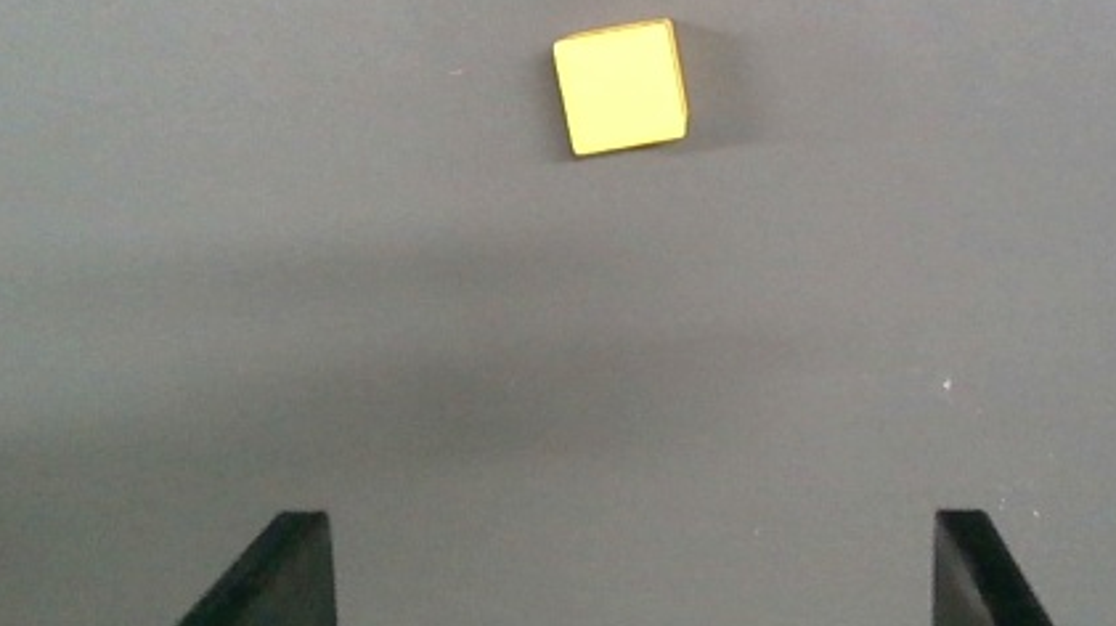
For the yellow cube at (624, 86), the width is 5.0 cm.
